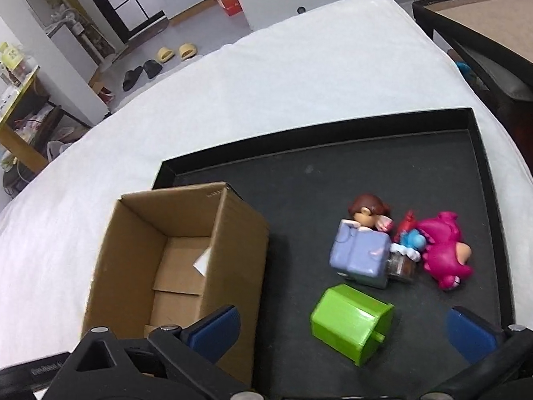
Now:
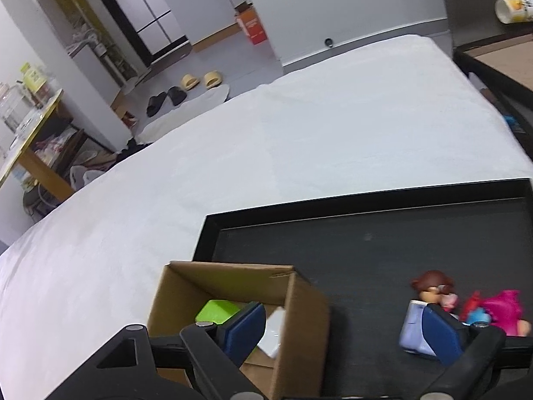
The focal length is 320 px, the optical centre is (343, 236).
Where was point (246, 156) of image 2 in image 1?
[204, 108]
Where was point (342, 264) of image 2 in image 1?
[283, 195]
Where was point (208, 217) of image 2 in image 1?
[164, 163]
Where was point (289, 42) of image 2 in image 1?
[262, 12]
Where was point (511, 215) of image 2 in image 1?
[455, 146]
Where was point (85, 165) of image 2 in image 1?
[62, 140]
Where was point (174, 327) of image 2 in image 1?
[126, 262]
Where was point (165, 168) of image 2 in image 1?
[131, 127]
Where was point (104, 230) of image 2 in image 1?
[75, 190]
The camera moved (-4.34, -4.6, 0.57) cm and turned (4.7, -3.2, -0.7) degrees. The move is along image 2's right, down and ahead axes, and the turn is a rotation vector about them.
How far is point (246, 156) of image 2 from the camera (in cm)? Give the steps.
Match in image 1: (204, 108)
Lens distortion: too large to triangulate
Estimated depth ≈ 46.9 cm
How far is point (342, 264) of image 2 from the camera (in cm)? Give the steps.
Match in image 1: (283, 195)
Lens distortion: small
Corrected for the turn = (283, 195) rotated by (-4.7, 3.2, 0.7) degrees = (302, 221)
Parallax in y = 221 - 264 = -43 px
Pixels from centre = 221 - 236 = -15 px
Depth = (focal length · move down - pixels from centre · move ahead) / parallax = (320 · (-4.6) - (-15) · 0.57) / (-43) = (-1472 - (-8.55)) / (-43) = -1463.45 / (-43) = 34.0 cm
